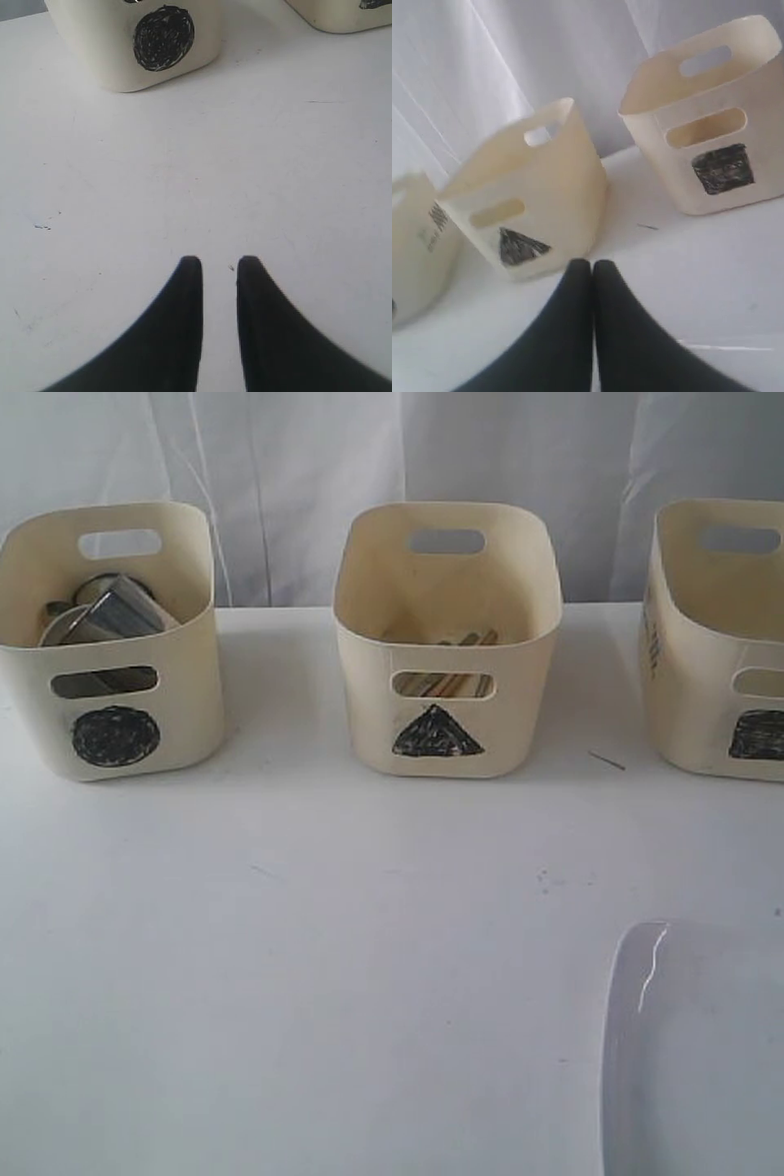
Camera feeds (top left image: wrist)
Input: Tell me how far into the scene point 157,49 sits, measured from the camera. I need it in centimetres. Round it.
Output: 40 cm
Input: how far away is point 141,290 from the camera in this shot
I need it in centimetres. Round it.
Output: 26 cm
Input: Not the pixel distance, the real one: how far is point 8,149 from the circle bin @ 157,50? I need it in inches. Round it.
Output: 7 in
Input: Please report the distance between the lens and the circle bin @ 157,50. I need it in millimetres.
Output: 396 mm
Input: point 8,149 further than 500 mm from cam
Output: No
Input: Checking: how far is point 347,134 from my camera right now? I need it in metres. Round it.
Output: 0.34 m
